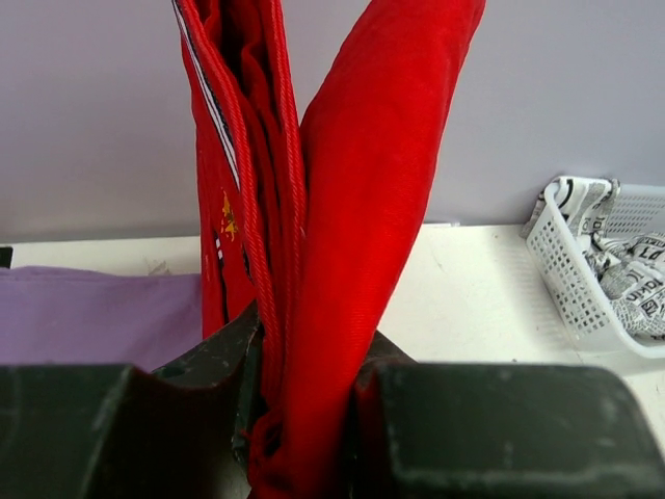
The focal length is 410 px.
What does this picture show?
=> A black gripper holds up a piece of red fabric above a white table, with a purple cloth on the left and a white basket containing a black and white printed cloth on the right.
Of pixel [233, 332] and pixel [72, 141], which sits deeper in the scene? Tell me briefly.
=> Pixel [72, 141], by depth.
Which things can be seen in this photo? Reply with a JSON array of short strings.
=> ["red fabric item", "black gripper fingers", "purple cloth", "white plastic basket", "black and white printed cloth", "white table", "grey wall or partition"]
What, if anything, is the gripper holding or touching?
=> A red piece of fabric
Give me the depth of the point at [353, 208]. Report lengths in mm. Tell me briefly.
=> Depth: 92 mm.
